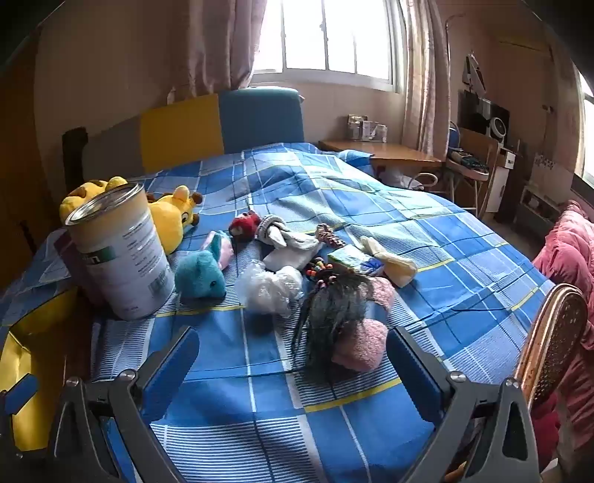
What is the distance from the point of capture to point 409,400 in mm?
171

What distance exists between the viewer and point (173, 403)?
0.174 m

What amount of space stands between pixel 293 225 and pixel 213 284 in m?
0.220

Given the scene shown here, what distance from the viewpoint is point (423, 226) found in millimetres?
439

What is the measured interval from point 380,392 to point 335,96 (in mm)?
1480

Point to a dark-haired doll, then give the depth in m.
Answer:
(342, 308), 0.215 m

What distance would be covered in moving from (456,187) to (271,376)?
79.91 inches

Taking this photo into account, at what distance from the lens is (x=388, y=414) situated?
16.3 centimetres

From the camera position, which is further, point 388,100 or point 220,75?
point 388,100

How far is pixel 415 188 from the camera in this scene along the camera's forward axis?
39.03 inches

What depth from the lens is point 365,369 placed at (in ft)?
0.625

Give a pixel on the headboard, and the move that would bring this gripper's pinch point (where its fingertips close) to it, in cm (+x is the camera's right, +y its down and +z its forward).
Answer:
(223, 123), offset (-29.4, -61.9, 69.0)

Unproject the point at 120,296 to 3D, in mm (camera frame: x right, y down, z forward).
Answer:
(-229, 50, 239)

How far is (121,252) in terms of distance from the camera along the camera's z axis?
217mm

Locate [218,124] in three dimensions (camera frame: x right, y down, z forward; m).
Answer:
(-0.313, -0.576, 0.815)

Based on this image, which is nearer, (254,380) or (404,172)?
(254,380)

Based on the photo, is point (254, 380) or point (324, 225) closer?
point (254, 380)

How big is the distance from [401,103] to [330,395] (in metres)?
1.759

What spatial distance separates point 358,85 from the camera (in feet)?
3.683
